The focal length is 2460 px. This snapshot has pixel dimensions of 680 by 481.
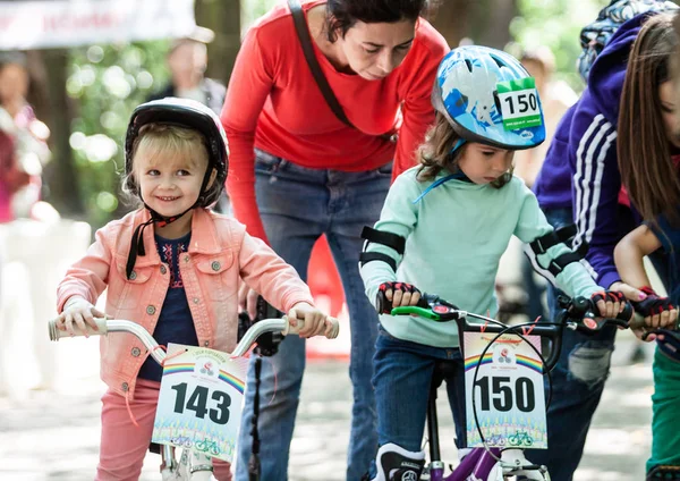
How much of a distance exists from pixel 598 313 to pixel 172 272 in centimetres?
148

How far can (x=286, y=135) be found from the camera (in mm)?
10070

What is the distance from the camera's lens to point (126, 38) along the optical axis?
26187mm

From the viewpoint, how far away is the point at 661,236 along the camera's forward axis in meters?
9.03

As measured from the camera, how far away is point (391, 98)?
9656 millimetres

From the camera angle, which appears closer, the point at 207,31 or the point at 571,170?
the point at 571,170

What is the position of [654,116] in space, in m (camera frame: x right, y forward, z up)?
(1.11, 8.69, 0.44)

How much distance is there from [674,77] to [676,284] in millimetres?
1158

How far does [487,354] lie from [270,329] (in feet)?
2.33

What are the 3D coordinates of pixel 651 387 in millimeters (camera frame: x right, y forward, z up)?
(2296, 18141, -1083)

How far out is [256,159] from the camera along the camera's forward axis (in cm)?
1023

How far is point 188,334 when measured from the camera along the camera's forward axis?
837cm

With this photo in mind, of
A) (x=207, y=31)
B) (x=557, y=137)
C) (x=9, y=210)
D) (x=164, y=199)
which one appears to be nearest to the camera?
(x=164, y=199)

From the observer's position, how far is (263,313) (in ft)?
31.0

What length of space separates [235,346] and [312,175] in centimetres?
177

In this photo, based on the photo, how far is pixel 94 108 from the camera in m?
53.9

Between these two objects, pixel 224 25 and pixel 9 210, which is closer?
pixel 9 210

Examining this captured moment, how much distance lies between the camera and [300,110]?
966 cm

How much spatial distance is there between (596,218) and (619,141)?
1.36 feet

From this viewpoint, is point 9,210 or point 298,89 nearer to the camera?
point 298,89

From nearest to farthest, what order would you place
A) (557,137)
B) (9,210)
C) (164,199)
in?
(164,199), (557,137), (9,210)

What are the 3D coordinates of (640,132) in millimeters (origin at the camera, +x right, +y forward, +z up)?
(1066, 8703, 383)

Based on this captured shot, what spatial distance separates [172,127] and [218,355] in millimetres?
1276
